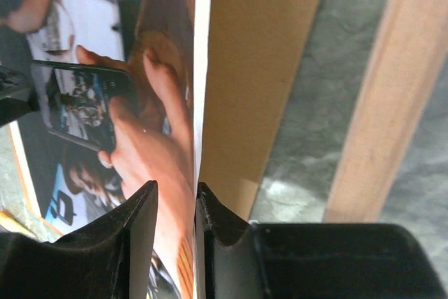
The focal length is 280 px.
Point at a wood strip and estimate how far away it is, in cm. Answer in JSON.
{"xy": [413, 38], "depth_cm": 8.1}
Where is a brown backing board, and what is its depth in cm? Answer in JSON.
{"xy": [259, 29], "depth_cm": 12.1}
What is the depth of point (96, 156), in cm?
24.3
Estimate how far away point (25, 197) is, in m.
0.404
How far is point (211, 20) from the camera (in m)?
0.132
